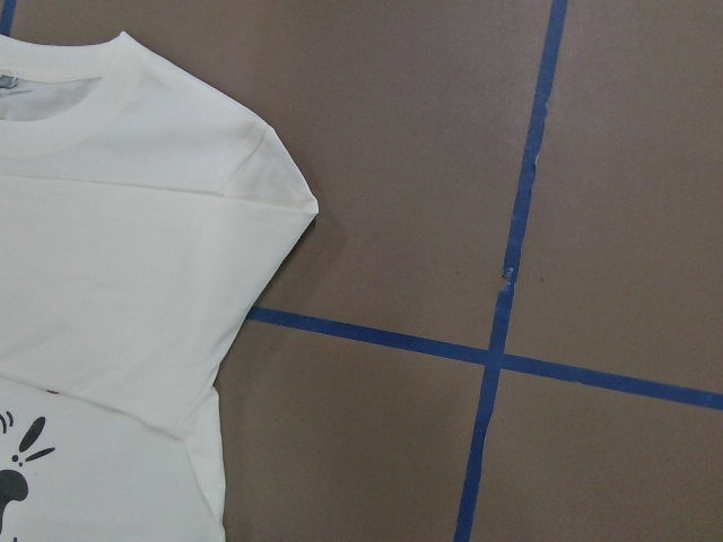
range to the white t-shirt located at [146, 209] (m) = 0.37
